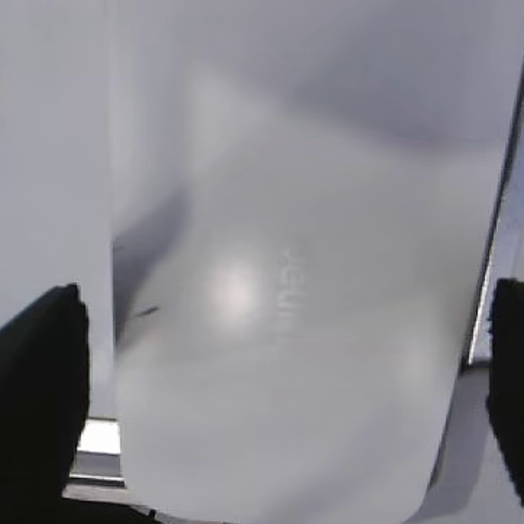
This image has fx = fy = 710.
| the eraser @ x=311, y=191 distance (gripper tips) (cm) | 3 |
